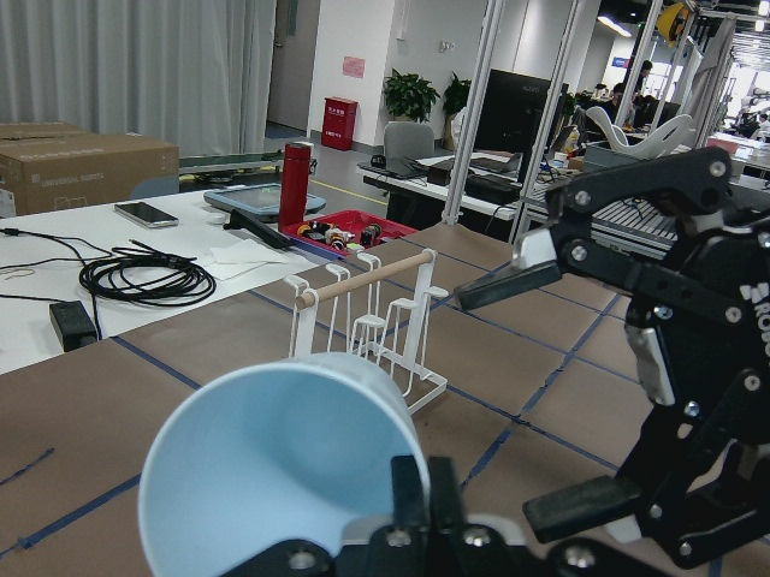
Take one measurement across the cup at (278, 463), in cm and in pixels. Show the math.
Physical span ≈ 8.1 cm
Endpoints: (140, 491), (416, 436)
Span in the image = √((416 - 140)² + (491 - 436)²) = 281 px
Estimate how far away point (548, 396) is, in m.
0.775
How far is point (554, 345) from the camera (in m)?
0.921
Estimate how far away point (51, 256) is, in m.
1.077
